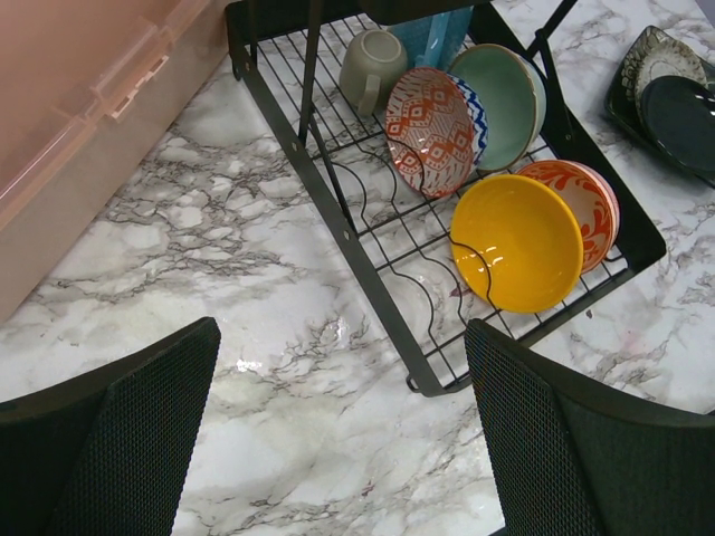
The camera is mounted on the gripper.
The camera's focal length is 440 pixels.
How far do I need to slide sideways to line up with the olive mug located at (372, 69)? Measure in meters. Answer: Roughly 0.018 meters right.
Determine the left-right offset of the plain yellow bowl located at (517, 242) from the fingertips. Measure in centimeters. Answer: 14.9 centimeters right, roughly.
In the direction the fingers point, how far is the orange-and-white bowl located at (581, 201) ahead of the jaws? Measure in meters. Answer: Still 0.207 meters.
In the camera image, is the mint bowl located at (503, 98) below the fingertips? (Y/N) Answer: N.
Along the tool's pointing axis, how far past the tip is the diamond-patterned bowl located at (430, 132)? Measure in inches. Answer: Approx. 12.2 inches.
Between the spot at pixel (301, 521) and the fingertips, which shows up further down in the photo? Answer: The spot at pixel (301, 521) is further down in the photo.
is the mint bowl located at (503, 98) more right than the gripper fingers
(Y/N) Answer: Y
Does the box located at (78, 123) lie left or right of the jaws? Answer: Confirmed: left.
